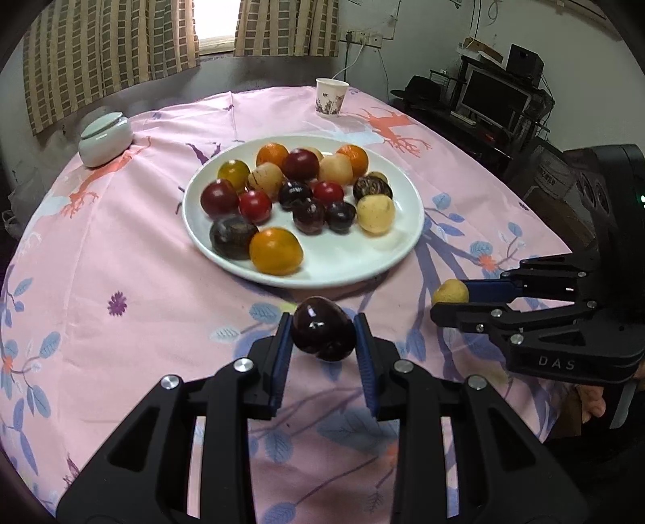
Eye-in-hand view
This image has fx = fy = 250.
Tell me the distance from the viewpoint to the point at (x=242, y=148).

0.296 metres

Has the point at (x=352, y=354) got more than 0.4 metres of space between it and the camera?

no

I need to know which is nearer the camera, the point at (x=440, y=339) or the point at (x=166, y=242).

the point at (x=440, y=339)

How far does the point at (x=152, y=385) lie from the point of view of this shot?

0.132 metres

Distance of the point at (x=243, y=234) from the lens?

0.195 metres

